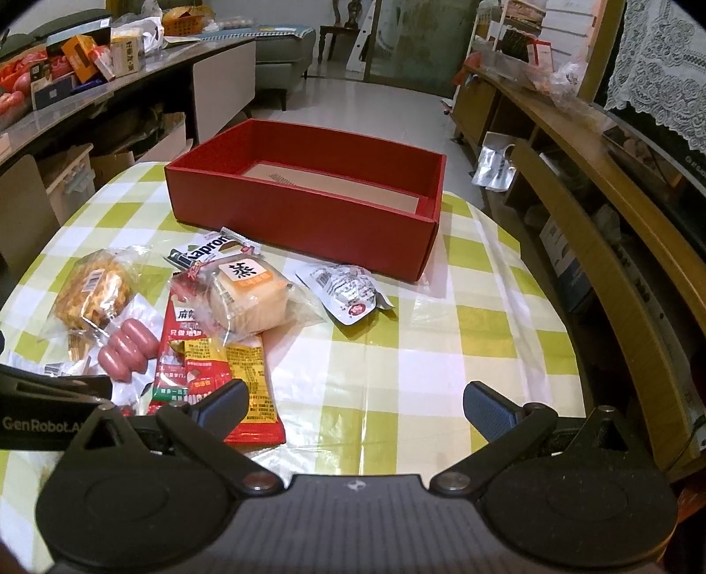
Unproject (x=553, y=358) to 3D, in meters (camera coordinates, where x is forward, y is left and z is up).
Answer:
(0.298, -0.207, -0.055)

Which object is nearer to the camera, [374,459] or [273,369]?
[374,459]

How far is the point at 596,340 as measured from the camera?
50.0 cm

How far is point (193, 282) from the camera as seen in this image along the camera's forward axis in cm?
23.9

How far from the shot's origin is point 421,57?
195.1cm

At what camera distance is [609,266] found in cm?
35.8

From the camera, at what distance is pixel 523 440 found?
0.067 meters

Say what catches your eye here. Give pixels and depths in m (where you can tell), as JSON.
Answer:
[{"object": "white-red sachet", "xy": [348, 291], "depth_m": 0.277}, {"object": "red spicy strip bag", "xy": [183, 340]}, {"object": "table", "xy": [441, 335], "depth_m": 0.280}, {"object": "red open box", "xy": [308, 212], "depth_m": 0.285}]

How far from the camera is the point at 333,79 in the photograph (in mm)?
1993

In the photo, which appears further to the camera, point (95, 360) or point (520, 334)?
point (520, 334)

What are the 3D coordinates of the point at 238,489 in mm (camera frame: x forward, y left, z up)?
(52, 22, -34)

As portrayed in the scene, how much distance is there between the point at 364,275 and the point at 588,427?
0.255 meters

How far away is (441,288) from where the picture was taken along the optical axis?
0.318 m

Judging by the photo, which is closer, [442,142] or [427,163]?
[427,163]

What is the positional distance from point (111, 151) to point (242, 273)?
682 mm

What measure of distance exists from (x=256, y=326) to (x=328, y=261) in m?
0.116

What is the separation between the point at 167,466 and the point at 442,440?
20.4 cm

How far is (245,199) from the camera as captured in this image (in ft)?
0.955
